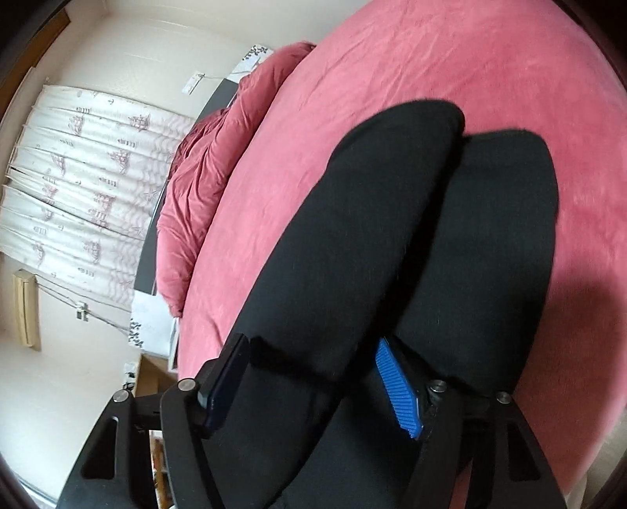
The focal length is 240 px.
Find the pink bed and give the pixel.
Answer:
(450,58)

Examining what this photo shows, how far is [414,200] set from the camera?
0.10m

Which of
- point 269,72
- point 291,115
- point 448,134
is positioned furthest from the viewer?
point 269,72

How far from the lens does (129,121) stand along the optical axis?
1237 millimetres

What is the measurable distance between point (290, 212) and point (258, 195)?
197 millimetres

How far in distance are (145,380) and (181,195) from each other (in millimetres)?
1781

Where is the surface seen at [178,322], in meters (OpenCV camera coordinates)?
(-1.028, 0.378, 1.659)

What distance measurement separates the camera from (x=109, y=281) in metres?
1.54

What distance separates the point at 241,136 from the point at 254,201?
76.0 cm

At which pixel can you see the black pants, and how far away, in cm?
[392, 242], 9.8 cm

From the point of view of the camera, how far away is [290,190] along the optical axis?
314 mm

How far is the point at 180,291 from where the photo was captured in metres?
1.10

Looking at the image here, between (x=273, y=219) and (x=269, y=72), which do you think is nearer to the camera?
(x=273, y=219)

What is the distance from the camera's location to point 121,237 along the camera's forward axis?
1504 mm

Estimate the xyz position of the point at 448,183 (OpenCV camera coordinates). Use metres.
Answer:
(0.068, -0.045, 0.100)

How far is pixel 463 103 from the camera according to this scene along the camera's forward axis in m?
0.12

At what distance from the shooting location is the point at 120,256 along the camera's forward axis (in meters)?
1.54

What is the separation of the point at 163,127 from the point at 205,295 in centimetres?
172.4

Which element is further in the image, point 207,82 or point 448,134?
point 207,82
